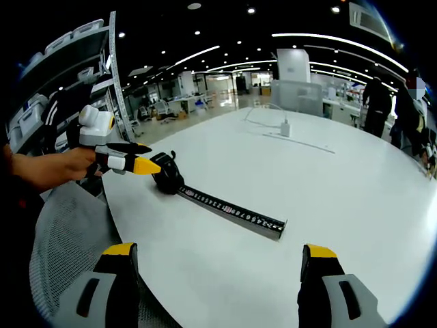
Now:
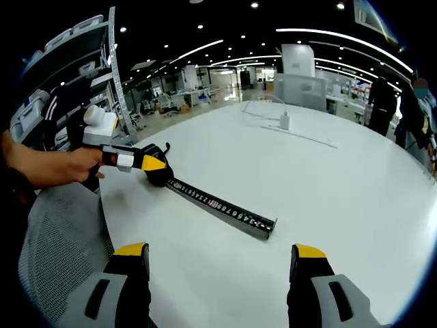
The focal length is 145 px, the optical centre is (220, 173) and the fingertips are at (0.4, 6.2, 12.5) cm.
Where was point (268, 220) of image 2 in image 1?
[279, 222]
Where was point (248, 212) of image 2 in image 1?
[261, 216]
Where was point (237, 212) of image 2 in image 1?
[251, 215]
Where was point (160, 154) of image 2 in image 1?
[172, 162]
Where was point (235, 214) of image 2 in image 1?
[249, 218]
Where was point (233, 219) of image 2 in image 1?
[247, 222]
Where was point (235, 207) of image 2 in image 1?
[248, 211]
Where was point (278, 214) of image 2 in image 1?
[286, 216]
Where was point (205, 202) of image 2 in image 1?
[219, 208]
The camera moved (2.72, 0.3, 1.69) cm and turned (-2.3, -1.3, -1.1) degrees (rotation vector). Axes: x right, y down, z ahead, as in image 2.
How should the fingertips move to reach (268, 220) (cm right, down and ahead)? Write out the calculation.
Same point in image 1: (279, 222)
Lens distortion: too large to triangulate
Estimated depth ~ 18.7 cm
Right of the camera ~ 6.6 cm
Down from the camera ~ 6.6 cm
From the fingertips = (right, down, depth) - fingertips = (6.6, 6.6, 18.7) - (0.4, 6.2, 12.5) = (6.2, 0.4, 6.2) cm
Between the fingers? no
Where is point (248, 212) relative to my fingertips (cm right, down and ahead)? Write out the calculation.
Same point in image 1: (261, 216)
Lens distortion: too large to triangulate
Estimated depth ~ 20.4 cm
Right of the camera ~ 4.1 cm
Down from the camera ~ 5.7 cm
From the fingertips = (right, down, depth) - fingertips = (4.1, 5.7, 20.4) - (0.4, 6.2, 12.5) = (3.7, -0.5, 7.9) cm
Between the fingers? no
